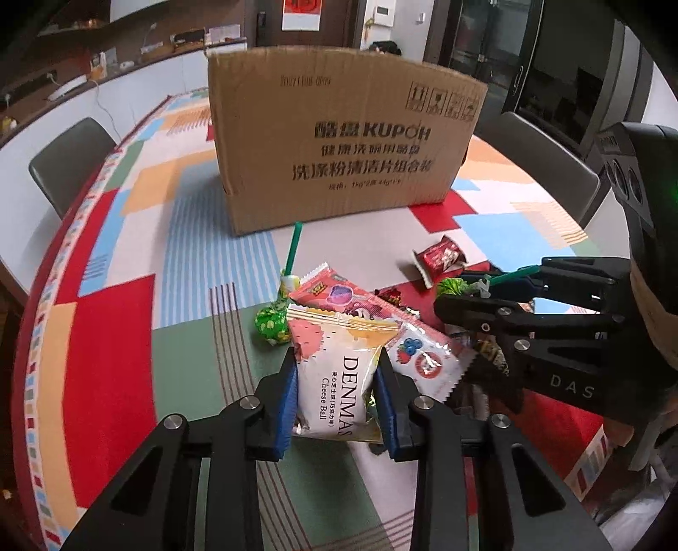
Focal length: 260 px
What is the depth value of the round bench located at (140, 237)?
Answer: About 20.7 centimeters.
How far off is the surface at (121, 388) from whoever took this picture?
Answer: Estimated at 12.3 centimeters.
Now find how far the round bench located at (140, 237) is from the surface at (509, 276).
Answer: Around 31.6 centimeters.
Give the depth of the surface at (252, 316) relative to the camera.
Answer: I'd estimate 17.0 centimeters.
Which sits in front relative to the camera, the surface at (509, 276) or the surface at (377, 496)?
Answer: The surface at (377, 496) is nearer the lens.
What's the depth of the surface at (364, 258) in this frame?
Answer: Approximately 21.2 centimeters.
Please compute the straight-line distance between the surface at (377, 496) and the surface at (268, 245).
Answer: Estimated: 19.8 centimeters.
